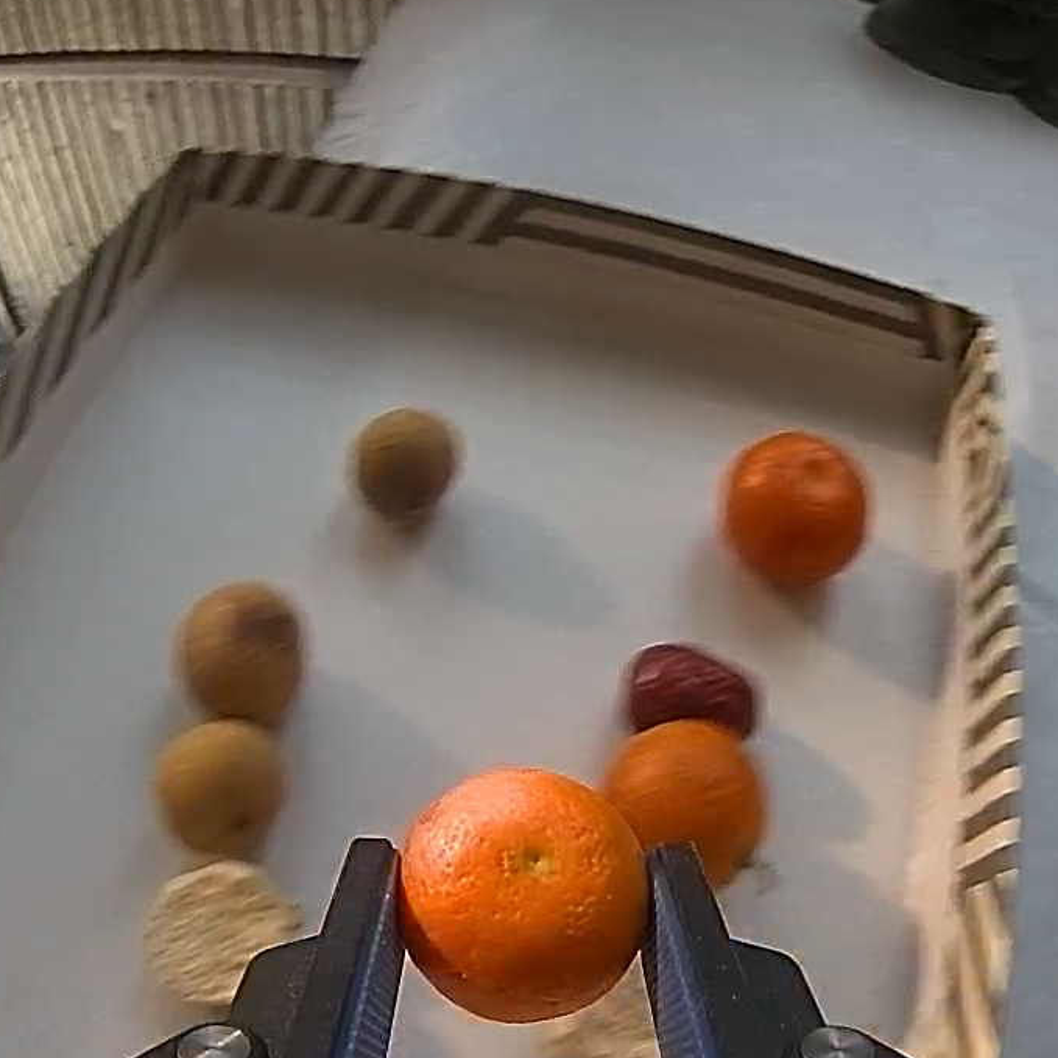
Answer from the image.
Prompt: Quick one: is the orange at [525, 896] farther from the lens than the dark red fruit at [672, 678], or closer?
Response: Closer

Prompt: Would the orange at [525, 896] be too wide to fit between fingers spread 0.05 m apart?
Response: No

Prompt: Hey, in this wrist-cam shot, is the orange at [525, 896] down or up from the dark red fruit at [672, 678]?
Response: Down

